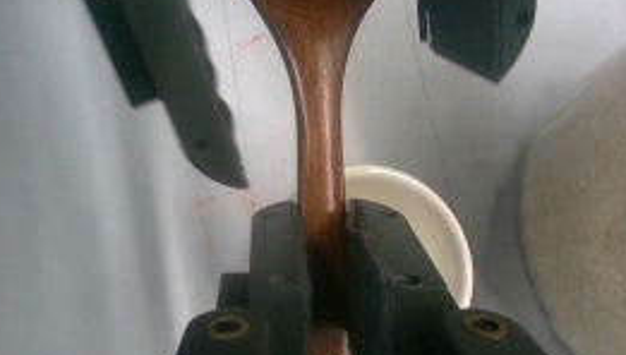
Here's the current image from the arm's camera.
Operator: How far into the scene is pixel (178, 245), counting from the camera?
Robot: about 20.7cm
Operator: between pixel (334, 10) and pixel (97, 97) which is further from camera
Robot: pixel (97, 97)
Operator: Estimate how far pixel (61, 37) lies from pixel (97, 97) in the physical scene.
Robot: about 3.2cm
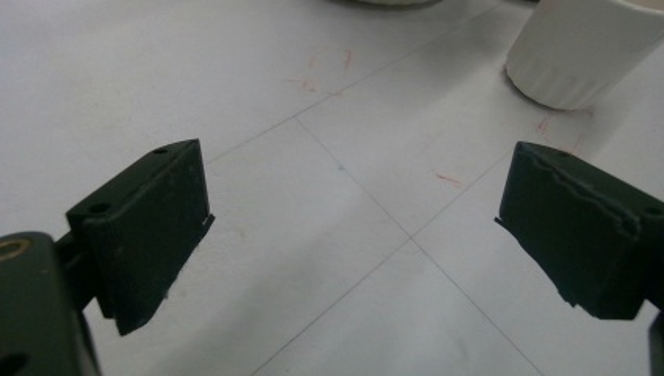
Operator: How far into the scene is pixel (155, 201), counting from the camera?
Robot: about 7.2cm
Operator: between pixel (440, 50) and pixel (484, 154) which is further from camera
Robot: pixel (440, 50)
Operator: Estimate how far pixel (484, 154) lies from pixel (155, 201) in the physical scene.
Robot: about 17.4cm
